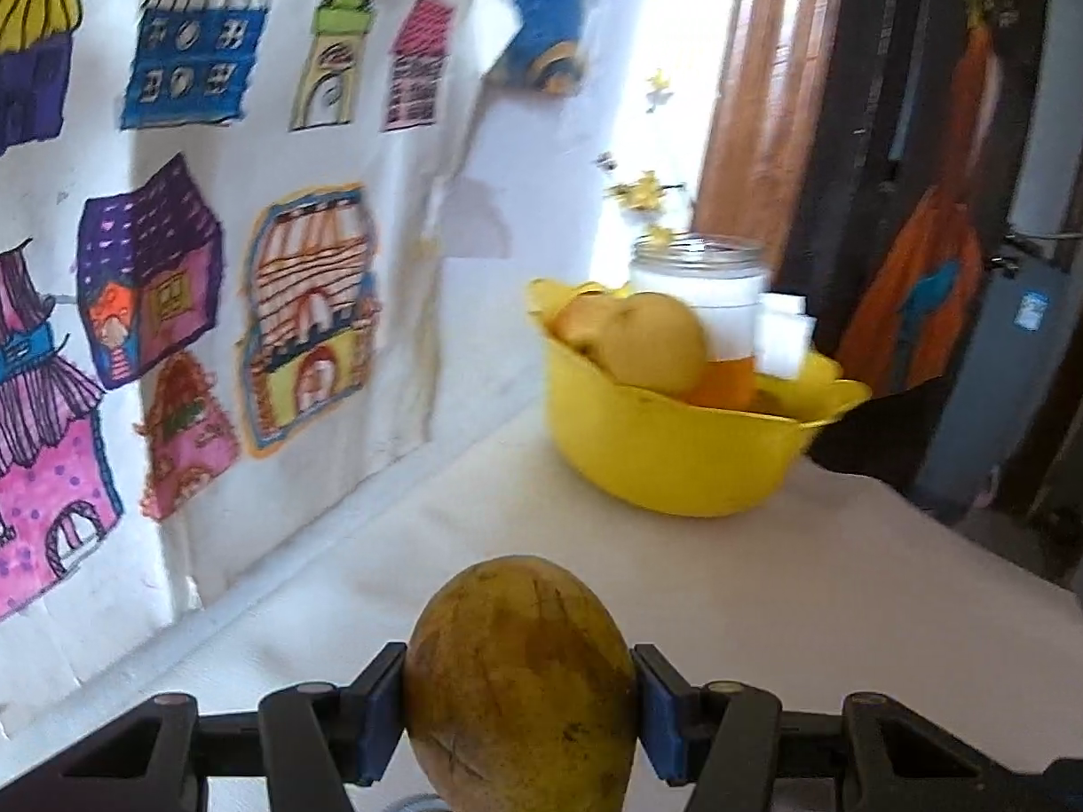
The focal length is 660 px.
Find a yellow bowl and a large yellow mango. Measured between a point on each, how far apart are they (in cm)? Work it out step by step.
Yellow bowl: at (663, 455), depth: about 35.2 cm
Large yellow mango: at (520, 680), depth: about 11.4 cm
Gap across the image: about 9.6 cm
Depth gap = 35.2 - 11.4 = 23.8 cm
Total distance = sqrt(gap across the image^2 + depth gap^2) = sqrt(9.6^2 + 23.8^2) = 25.7 cm
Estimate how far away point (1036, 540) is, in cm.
174.6
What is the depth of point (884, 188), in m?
0.62
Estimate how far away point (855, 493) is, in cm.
46.4
